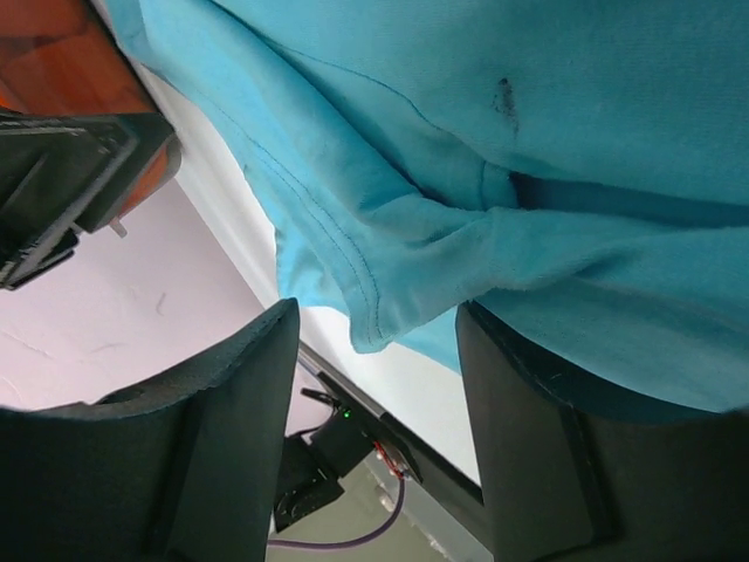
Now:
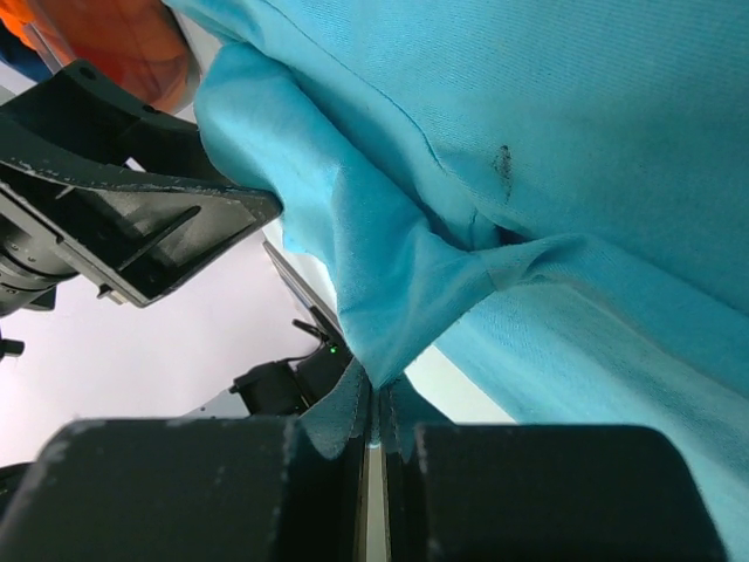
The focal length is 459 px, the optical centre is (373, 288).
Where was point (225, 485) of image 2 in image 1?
on the gripper
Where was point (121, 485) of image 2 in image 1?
on the gripper
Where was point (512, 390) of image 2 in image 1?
hidden
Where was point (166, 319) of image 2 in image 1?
hidden
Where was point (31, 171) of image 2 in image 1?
out of view
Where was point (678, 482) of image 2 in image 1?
on the gripper
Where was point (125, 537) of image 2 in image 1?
on the gripper
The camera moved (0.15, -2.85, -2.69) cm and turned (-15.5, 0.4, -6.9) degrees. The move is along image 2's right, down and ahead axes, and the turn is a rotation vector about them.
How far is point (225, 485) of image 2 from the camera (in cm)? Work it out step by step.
Match in image 1: it moves with the camera, so can't triangulate
Depth ~ 3.4 cm
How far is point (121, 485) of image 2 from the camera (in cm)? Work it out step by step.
Match in image 1: it moves with the camera, so can't triangulate
Depth ~ 3.4 cm
